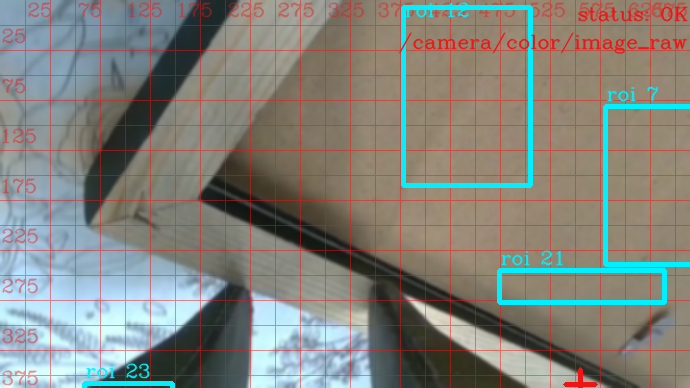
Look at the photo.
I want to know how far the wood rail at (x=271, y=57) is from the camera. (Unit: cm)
10.9
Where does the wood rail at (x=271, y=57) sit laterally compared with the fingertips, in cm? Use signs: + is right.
-0.6
